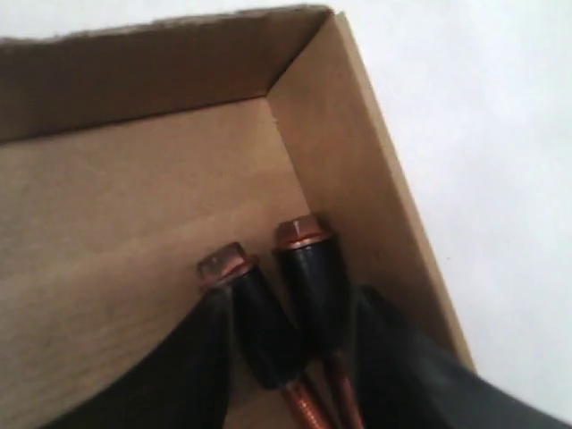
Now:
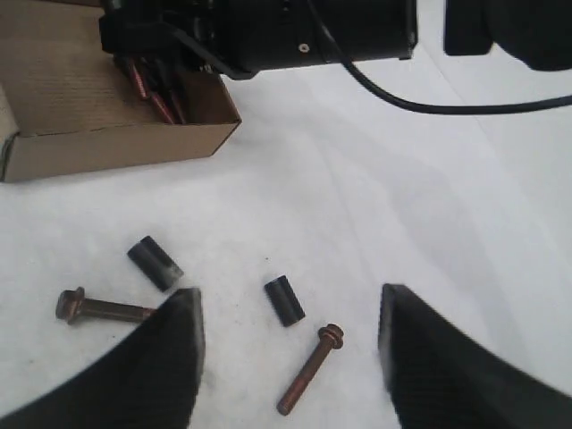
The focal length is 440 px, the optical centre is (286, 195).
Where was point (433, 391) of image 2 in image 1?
on the gripper
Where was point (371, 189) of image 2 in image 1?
out of view
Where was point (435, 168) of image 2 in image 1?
out of view
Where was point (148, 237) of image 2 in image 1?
out of view
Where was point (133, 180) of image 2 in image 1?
out of view
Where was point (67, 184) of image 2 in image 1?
out of view
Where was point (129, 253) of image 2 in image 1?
out of view
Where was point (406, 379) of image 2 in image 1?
on the gripper
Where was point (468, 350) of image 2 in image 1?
on the gripper
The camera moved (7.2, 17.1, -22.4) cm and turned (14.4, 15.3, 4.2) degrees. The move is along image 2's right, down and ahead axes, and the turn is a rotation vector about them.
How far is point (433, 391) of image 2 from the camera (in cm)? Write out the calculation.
Same point in image 1: it moves with the camera, so can't triangulate
Depth by eye ≈ 7.0 cm
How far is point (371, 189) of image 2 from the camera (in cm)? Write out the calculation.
Same point in image 1: out of view, so can't triangulate
Depth by eye ≈ 45.8 cm
